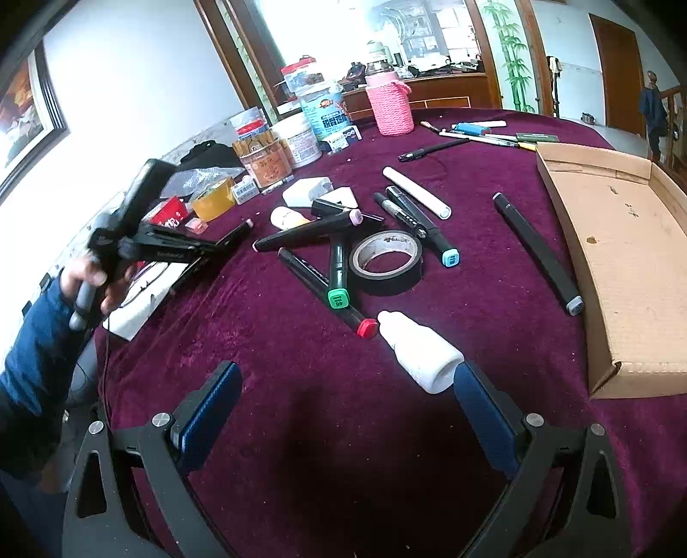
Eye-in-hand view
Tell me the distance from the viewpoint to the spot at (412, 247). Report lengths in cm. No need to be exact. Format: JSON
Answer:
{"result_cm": 20}
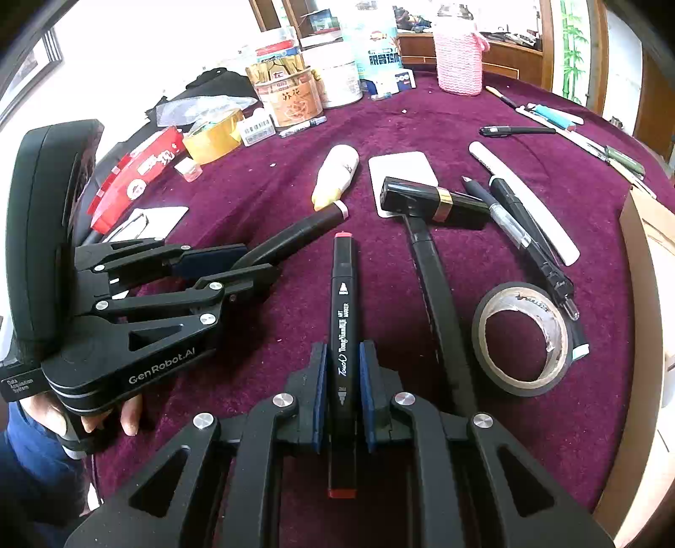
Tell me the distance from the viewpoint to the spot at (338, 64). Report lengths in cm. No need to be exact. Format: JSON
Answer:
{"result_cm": 27}
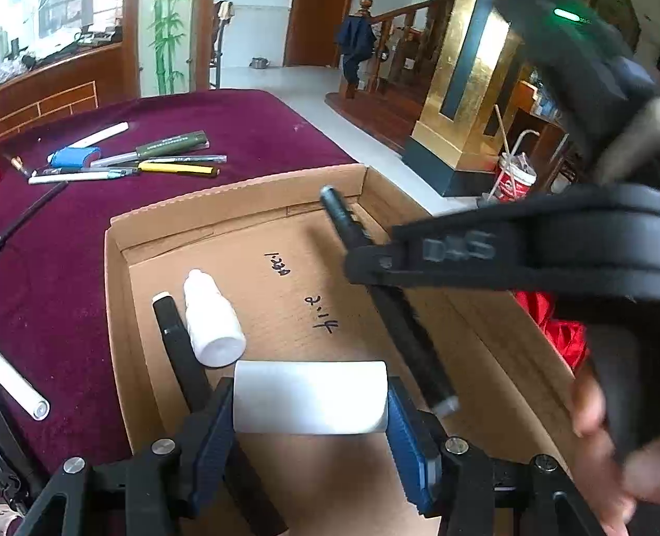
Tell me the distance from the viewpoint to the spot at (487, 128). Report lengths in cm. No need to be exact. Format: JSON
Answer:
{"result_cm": 168}
